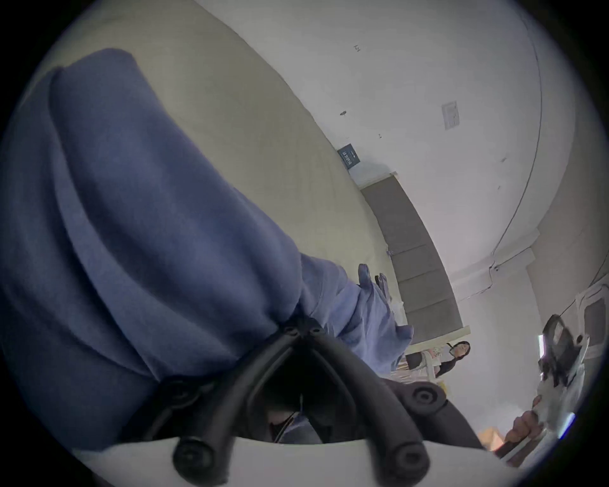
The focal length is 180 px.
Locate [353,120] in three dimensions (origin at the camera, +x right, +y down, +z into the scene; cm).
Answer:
(30.6, -78.3, 93.3)

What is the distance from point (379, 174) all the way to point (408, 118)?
1.673 ft

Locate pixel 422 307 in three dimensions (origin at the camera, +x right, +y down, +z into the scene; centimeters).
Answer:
(56.7, 30.4, 71.2)

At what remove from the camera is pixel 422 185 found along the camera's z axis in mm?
1377

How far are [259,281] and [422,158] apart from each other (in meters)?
1.59

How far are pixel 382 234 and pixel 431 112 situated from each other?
0.97 metres

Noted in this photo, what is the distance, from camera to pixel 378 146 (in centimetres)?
109.1

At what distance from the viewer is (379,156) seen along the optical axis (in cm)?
115.8

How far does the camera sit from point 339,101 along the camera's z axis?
835 millimetres

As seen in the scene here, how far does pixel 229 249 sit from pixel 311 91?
1.10 metres

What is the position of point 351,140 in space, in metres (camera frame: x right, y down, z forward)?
(0.314, -0.696, 1.058)

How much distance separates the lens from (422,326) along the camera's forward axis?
0.67m

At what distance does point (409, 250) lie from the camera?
884 mm

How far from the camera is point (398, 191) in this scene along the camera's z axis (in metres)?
1.11

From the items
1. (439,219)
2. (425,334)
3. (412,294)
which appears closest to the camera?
(425,334)

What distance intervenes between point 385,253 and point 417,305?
31.0 centimetres

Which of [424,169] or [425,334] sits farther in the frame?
[424,169]

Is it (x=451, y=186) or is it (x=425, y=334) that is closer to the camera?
(x=425, y=334)

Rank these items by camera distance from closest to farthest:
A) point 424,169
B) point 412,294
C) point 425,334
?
1. point 425,334
2. point 412,294
3. point 424,169

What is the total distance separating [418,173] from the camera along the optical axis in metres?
1.27

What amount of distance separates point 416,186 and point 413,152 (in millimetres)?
370

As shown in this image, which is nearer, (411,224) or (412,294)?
(412,294)

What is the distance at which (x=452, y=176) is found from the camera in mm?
1255
